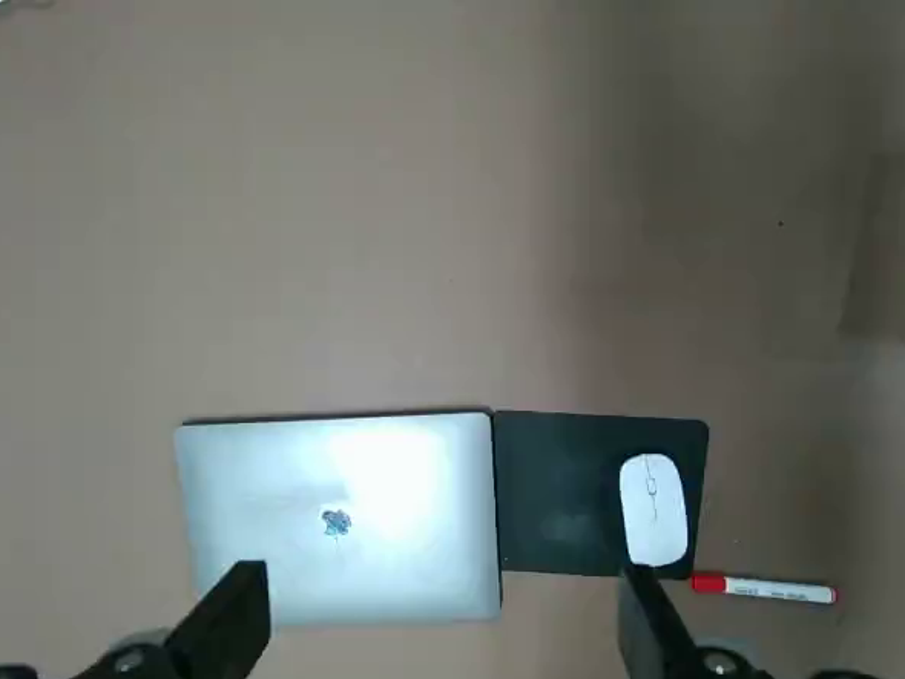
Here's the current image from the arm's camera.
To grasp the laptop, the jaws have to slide left.
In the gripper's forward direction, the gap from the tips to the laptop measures 40 cm.
